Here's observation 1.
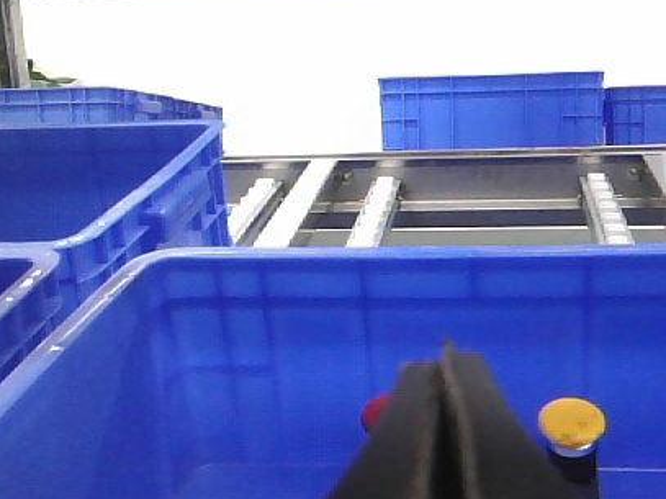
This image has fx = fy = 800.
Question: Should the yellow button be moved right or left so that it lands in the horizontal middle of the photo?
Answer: Left

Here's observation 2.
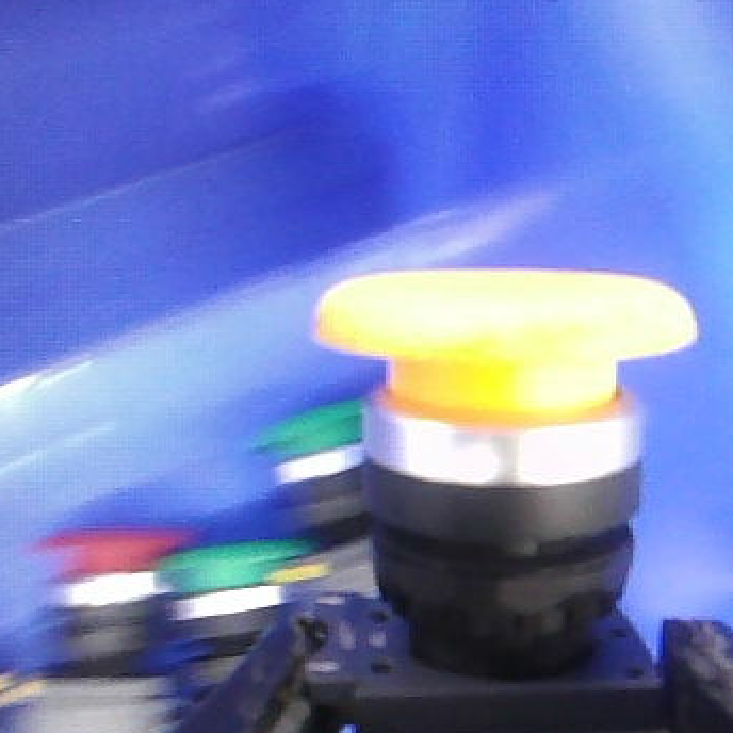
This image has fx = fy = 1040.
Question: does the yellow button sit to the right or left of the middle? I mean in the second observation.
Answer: Right

